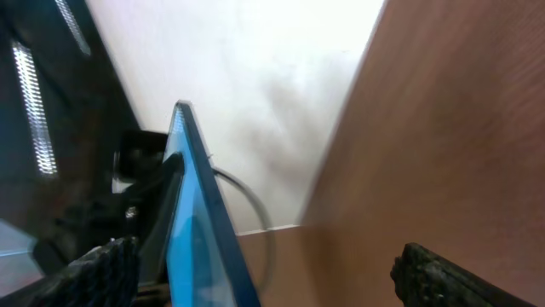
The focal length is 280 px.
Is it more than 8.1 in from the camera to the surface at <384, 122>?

yes

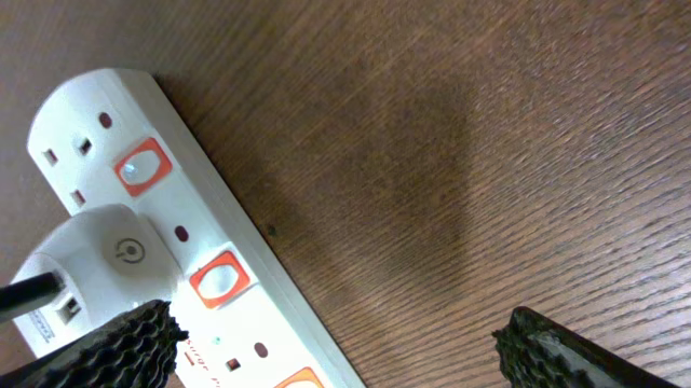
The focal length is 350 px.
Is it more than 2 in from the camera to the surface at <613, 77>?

yes

